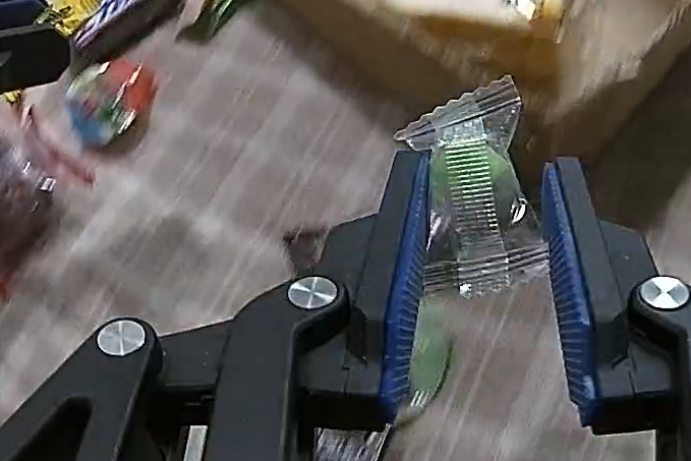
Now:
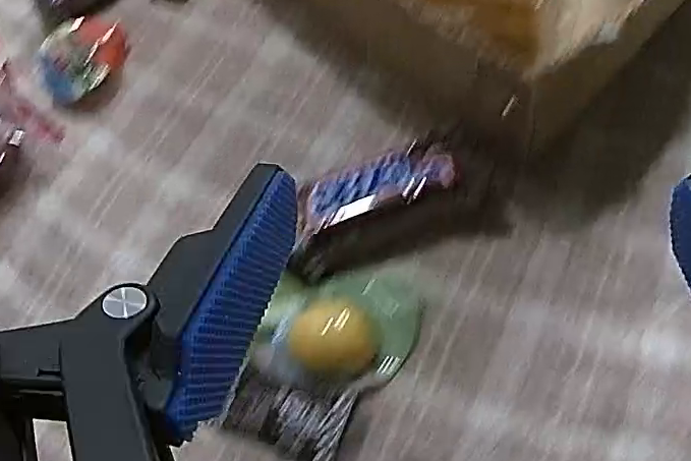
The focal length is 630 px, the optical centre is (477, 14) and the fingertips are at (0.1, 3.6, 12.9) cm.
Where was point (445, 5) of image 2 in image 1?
[466, 41]
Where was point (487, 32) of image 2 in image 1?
[509, 67]
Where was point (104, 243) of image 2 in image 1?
[140, 284]
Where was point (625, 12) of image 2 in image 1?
[646, 44]
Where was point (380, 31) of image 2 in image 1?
[402, 68]
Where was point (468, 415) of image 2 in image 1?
[498, 445]
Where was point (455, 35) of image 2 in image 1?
[477, 73]
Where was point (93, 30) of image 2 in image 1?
[119, 72]
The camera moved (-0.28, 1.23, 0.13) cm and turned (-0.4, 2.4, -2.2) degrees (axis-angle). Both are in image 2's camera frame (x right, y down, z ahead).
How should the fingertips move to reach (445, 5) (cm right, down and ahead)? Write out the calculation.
Same point in image 1: (466, 41)
Lens distortion: small
With the camera's turn undone = (466, 41) rotated by (0.4, -2.4, 2.2) degrees = (439, 36)
Shift in y = 36 - 5 = 31 px
Pixels from centre = 36 - 14 = 22 px
Depth = (focal length · move down - pixels from centre · move ahead) / shift = (630 · 1.23 - 22 · 0.13) / 31 = (774.9 - 2.86) / 31 = 772.04 / 31 = 24.9 cm
Right of the camera = (x - centre x) · depth / focal length = (445 - 477) · 24.9 / 630 = -1.3 cm
Down from the camera = (y - centre y) · depth / focal length = (5 - 14) · 24.9 / 630 = -0.4 cm
Offset = (right, down, depth) - fingertips = (-1.3, -0.4, 24.9) - (0.1, 3.6, 12.9) = (-1.4, -4.0, 12.0) cm
Between the fingers? no
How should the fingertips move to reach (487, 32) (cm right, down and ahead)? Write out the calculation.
Same point in image 1: (509, 67)
Lens distortion: small
With the camera's turn undone = (509, 67) rotated by (0.4, -2.4, 2.2) degrees = (481, 63)
Shift in y = 63 - 32 = 31 px
Pixels from centre = 63 - 14 = 49 px
Depth = (focal length · move down - pixels from centre · move ahead) / shift = (630 · 1.23 - 49 · 0.13) / 31 = (774.9 - 6.37) / 31 = 768.53 / 31 = 24.8 cm
Right of the camera = (x - centre x) · depth / focal length = (487 - 477) · 24.8 / 630 = 0.4 cm
Down from the camera = (y - centre y) · depth / focal length = (32 - 14) · 24.8 / 630 = 0.7 cm
Offset = (right, down, depth) - fingertips = (0.4, 0.7, 24.8) - (0.1, 3.6, 12.9) = (0.3, -2.9, 11.9) cm
Between the fingers? no
